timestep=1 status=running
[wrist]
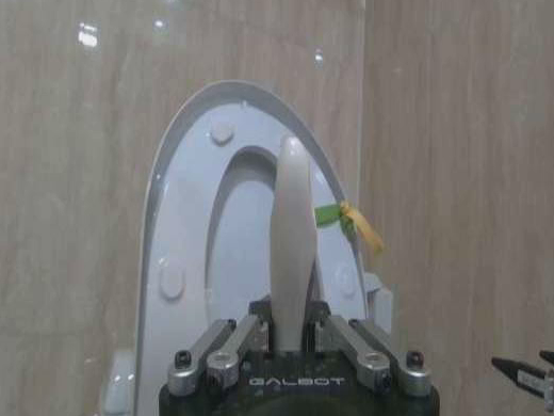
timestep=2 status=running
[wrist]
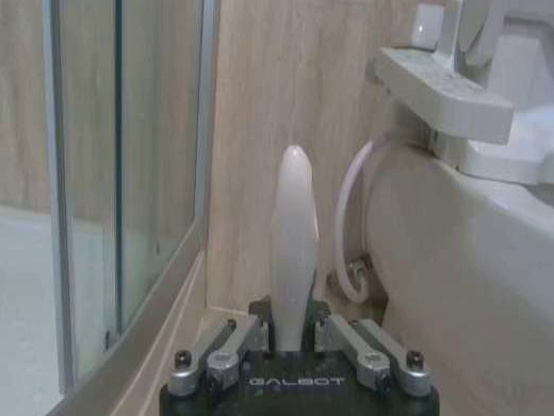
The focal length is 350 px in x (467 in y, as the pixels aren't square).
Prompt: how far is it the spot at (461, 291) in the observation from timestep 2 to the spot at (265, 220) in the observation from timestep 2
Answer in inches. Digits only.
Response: 19.9

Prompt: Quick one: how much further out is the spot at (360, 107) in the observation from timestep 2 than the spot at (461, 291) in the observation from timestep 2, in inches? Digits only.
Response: 15.4

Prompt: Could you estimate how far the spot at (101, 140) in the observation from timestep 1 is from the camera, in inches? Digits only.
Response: 30.7

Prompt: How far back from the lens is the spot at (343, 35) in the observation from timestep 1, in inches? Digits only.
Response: 44.9

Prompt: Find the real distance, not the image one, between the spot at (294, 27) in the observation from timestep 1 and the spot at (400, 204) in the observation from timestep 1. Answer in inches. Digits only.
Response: 19.8

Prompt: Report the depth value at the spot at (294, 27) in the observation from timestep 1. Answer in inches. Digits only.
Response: 41.3

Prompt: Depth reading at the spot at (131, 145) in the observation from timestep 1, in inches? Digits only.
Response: 31.8

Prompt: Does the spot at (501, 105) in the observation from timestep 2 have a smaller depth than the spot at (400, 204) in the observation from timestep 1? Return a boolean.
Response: True

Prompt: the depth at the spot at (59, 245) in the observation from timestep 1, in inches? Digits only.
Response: 28.8

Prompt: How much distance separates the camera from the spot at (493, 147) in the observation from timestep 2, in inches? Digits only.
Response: 16.7

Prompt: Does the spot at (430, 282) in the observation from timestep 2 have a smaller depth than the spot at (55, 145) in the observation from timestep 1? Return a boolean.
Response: True

